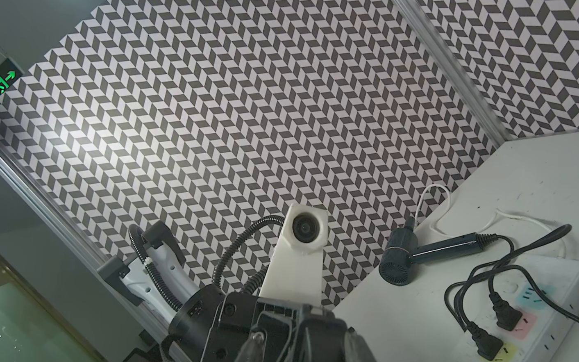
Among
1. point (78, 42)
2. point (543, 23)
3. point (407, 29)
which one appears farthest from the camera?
point (407, 29)

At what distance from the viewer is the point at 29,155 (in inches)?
24.97

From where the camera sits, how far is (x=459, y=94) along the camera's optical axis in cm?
74.4

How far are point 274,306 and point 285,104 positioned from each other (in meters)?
0.577

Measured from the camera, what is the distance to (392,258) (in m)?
0.553

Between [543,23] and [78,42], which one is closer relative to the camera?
[543,23]

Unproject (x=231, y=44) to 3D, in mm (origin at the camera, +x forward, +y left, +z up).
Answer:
(675, 140, 311)

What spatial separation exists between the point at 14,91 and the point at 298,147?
0.665m

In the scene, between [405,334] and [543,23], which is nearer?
[405,334]

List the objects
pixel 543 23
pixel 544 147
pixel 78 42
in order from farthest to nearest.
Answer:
pixel 78 42 → pixel 544 147 → pixel 543 23

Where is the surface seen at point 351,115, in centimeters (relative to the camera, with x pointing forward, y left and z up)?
(71.7, -16.3, 15.8)

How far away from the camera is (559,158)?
0.517 meters

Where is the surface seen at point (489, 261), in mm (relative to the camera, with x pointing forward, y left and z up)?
(446, -326, -123)

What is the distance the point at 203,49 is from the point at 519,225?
0.726m

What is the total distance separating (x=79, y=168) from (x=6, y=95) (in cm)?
21.4

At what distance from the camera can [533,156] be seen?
57.7 centimetres

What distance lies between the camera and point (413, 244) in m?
0.585

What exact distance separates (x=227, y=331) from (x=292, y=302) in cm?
4.5

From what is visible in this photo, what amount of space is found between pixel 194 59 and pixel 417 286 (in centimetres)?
67.4

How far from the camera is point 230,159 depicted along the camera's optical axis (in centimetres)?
67.9

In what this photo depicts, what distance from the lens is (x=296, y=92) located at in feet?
2.287

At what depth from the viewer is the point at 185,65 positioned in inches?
26.10
